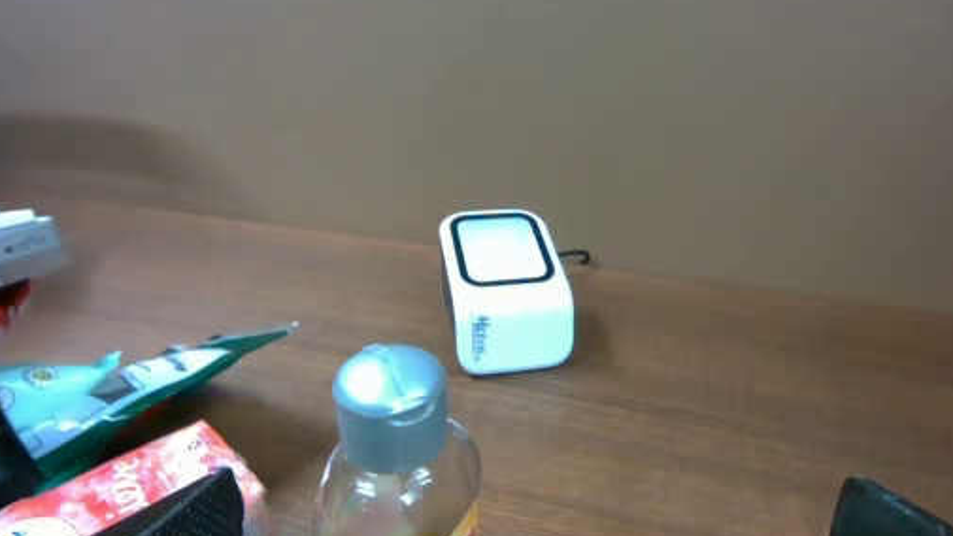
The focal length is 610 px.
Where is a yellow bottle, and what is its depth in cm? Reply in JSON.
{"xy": [395, 512], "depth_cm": 17.4}
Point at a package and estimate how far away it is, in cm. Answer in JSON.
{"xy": [42, 525], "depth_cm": 18.3}
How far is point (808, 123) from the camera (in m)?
0.537
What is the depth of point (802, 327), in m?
0.547
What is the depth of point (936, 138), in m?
0.518
